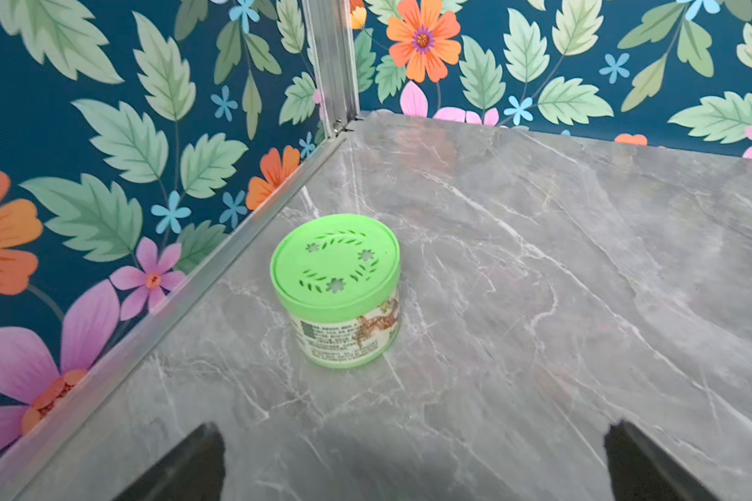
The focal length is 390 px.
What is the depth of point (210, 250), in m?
0.342
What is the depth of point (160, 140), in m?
0.288
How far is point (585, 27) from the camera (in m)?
0.379
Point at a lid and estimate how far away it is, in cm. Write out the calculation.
Position in the image: (334, 265)
Endpoints: (276, 289), (399, 246)
Size in pixels = sqrt((399 - 276)**2 + (289 - 246)**2) = 130 px
Actual size ~ 6.7 cm
Depth = focal length * actual size / size in pixels = 390 * 6.7 / 130 = 20.1 cm
